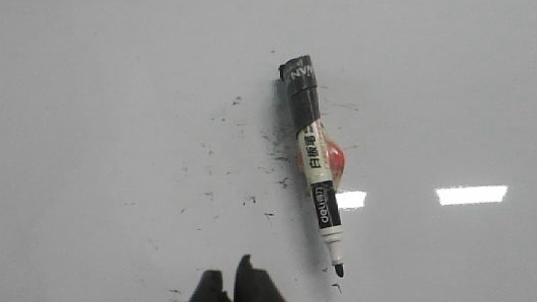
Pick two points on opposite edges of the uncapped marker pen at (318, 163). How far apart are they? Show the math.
True size: about 12.9 cm
Edges: (293, 59), (342, 264)
Size in pixels = sqrt((342 - 293)^2 + (264 - 59)^2) = 211 px
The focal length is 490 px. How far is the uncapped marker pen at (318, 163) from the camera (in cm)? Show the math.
Depth = focal length * true size / size in pixels = 490 * 12.9 / 211 = 30.0 cm
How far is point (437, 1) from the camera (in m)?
0.33
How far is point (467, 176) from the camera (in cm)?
31.6
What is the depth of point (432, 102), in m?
0.32
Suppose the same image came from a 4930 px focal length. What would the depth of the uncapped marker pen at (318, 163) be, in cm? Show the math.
Depth = focal length * true size / size in pixels = 4930 * 12.9 / 211 = 301.4 cm
